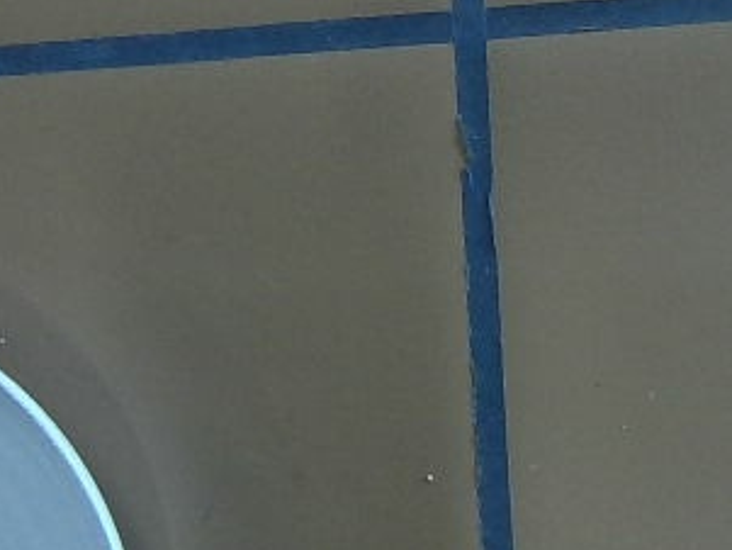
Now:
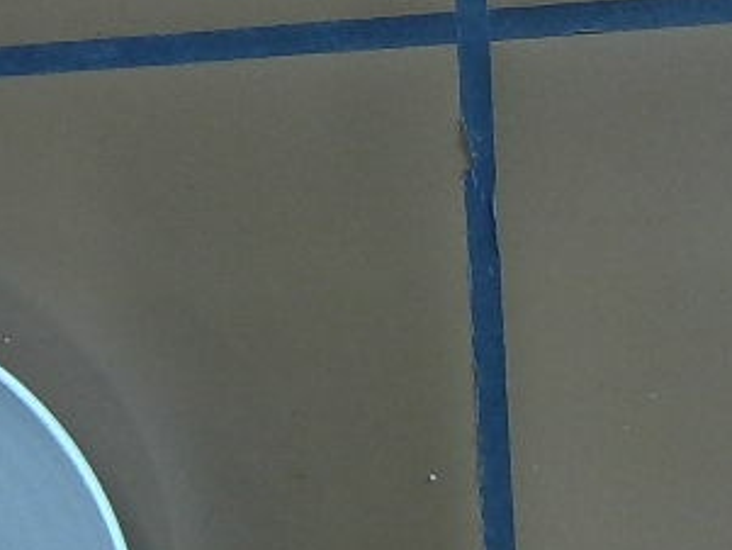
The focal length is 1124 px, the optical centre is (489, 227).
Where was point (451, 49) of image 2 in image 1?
[447, 48]
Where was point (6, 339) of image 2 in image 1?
[2, 340]
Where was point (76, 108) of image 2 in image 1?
[72, 108]
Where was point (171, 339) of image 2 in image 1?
[167, 339]
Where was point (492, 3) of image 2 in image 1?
[489, 2]
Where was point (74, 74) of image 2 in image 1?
[69, 73]
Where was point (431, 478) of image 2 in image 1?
[428, 478]
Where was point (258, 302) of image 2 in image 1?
[255, 303]
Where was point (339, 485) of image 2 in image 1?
[336, 485]
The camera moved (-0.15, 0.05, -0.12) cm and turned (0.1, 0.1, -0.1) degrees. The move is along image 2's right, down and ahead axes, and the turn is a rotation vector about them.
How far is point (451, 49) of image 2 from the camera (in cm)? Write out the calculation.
Same point in image 1: (447, 48)
Lens distortion: small
Corrected for the turn = (447, 48) rotated by (-0.1, -0.1, 0.1) degrees = (445, 50)
Parallax in x = 445 - 451 = -6 px, too small to triangulate
Depth by eye ≈ 35.7 cm
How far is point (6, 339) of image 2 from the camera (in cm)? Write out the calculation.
Same point in image 1: (2, 340)
Lens distortion: small
Corrected for the turn = (2, 340) rotated by (-0.1, -0.1, 0.1) degrees = (-1, 341)
Parallax in x = -1 - 6 = -7 px, too small to triangulate
Depth by eye ≈ 37.1 cm
